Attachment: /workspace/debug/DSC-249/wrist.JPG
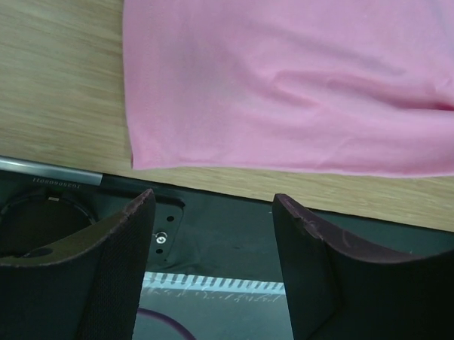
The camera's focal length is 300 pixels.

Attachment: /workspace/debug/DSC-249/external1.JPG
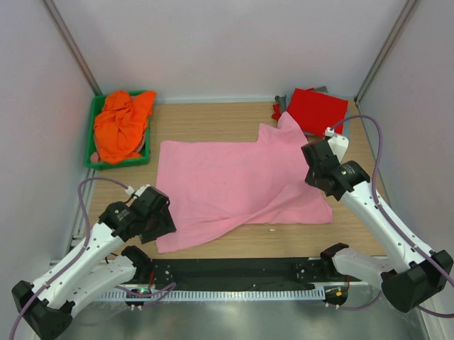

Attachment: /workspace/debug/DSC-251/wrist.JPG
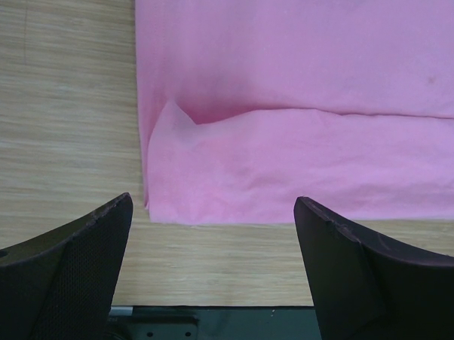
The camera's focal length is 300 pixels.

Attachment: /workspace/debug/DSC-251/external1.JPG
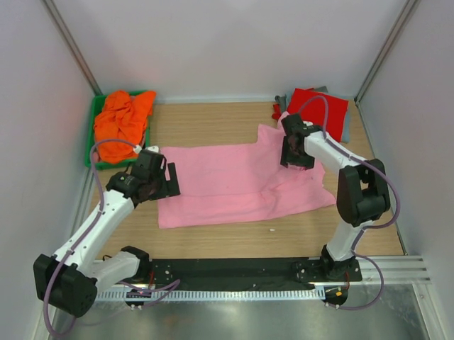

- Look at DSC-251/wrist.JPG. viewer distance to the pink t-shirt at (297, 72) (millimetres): 253
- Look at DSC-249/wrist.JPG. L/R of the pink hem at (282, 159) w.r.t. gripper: right
